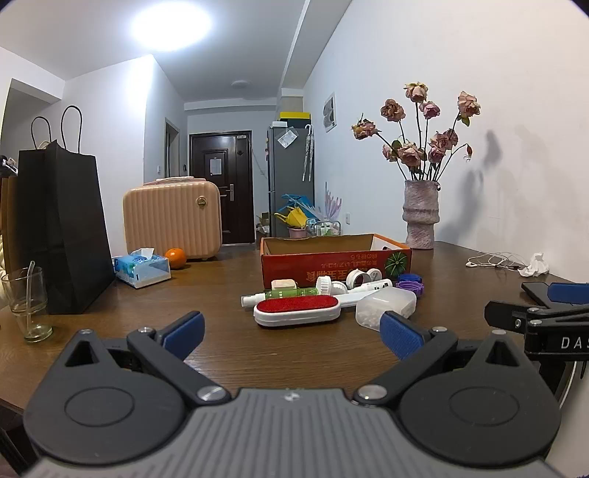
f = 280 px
dist pixel column 467, row 196 to pixel column 187, row 288 (mm): 970
camera range to the wooden table at column 205, row 279 (mm): 614
the green tube at column 291, row 293 or pixel column 198, row 258 in front: green tube at column 291, row 293
